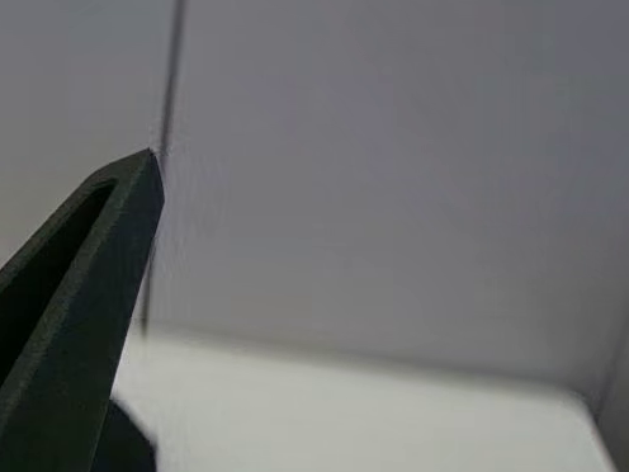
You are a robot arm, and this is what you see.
What depth would a depth sensor at the camera report for the surface at <15, 425>? approximately 8.3 centimeters
What depth would a depth sensor at the camera report for the surface at <195, 141>? approximately 61.3 centimeters
What depth would a depth sensor at the camera report for the surface at <239, 117>? approximately 60.6 centimeters
What depth would a depth sensor at the camera report for the surface at <272, 175>? approximately 62.0 centimeters
What depth would a depth sensor at the camera report for the surface at <239, 197>? approximately 62.7 centimeters
What depth would a depth sensor at the camera report for the surface at <501, 206>? approximately 62.2 centimeters
